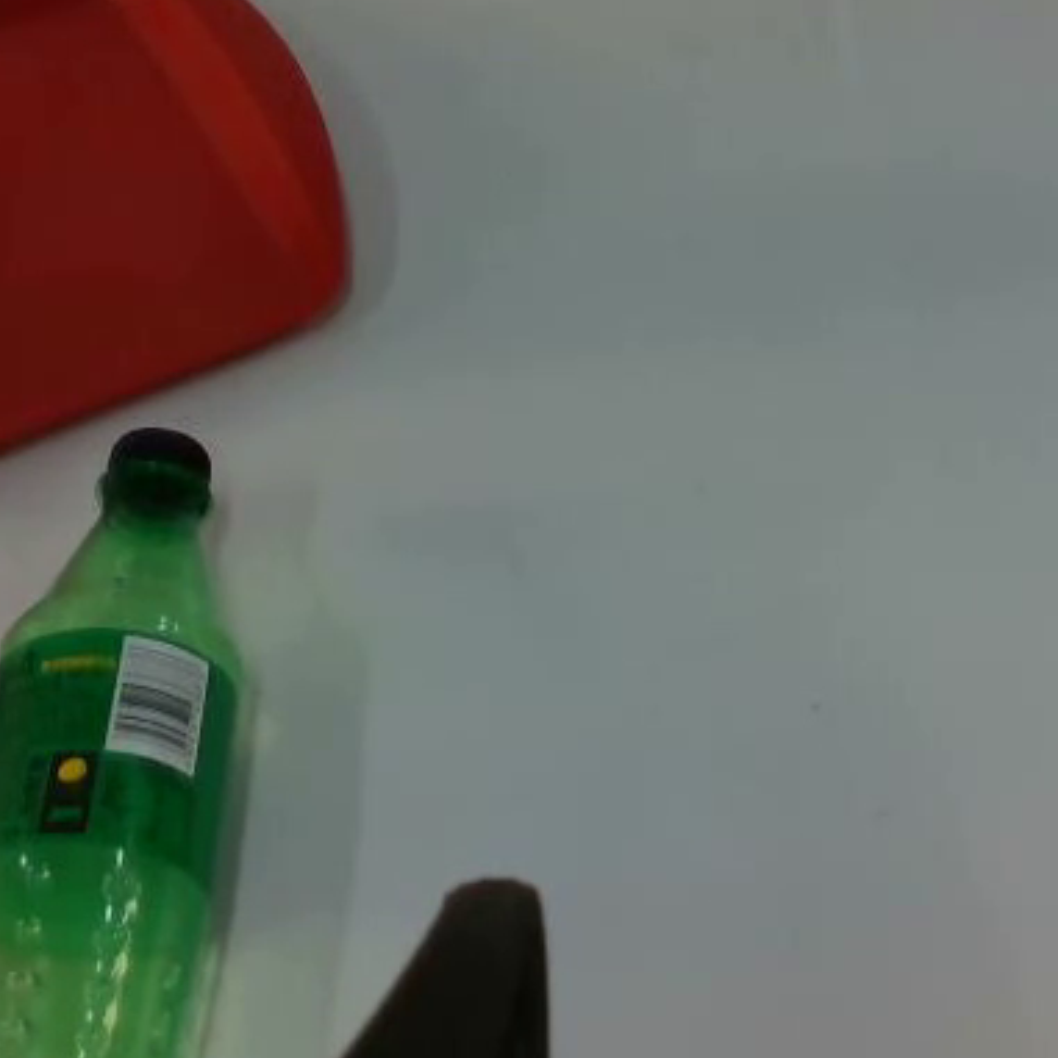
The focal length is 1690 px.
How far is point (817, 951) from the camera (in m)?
0.417
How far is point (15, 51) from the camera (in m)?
0.685
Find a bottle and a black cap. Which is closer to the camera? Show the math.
Bottle: pixel (76, 953), depth ≈ 37.8 cm
Black cap: pixel (156, 470), depth ≈ 47.8 cm
Depths: 37.8 < 47.8
Closer: bottle
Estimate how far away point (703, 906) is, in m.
0.427
